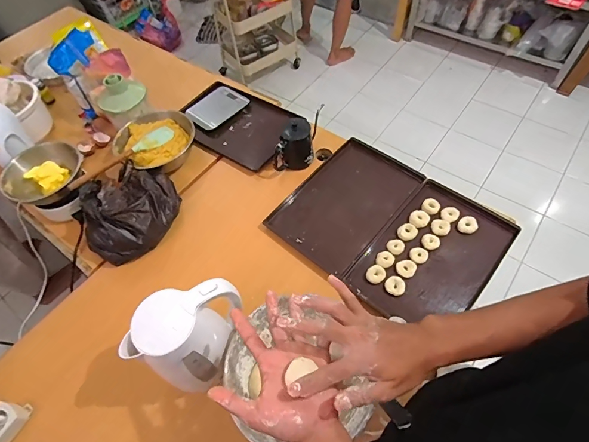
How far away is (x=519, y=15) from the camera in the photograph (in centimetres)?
198.5

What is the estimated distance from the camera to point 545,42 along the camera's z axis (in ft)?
6.487

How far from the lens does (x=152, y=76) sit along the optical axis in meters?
1.269

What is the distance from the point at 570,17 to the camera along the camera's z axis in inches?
73.57

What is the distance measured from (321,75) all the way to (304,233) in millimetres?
1746

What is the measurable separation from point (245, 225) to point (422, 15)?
6.478 feet

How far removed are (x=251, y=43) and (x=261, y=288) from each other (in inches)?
68.53

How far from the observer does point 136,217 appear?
81.1cm

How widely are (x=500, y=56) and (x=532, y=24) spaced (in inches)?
8.95

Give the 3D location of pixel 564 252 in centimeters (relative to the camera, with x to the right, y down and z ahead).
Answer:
(119.1, 14.1, 158.9)

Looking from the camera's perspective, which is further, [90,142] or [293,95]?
[293,95]

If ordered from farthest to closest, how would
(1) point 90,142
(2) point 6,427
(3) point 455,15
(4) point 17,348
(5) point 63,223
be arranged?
(3) point 455,15, (1) point 90,142, (5) point 63,223, (4) point 17,348, (2) point 6,427

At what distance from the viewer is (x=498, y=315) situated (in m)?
0.403

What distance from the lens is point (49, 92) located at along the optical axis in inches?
46.68

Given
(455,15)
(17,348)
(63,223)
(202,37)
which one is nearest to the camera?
(17,348)

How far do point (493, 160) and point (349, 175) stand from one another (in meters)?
1.280

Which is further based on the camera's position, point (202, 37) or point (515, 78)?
point (202, 37)

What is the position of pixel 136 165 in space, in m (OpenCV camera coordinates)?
(-0.403, -0.141, 0.919)

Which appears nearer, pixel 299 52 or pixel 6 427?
pixel 6 427

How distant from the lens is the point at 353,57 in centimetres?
231.4

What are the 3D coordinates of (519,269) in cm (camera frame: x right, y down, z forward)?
(94.4, 20.4, 151.1)

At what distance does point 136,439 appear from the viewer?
2.190 ft

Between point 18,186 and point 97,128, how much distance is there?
1.043 ft
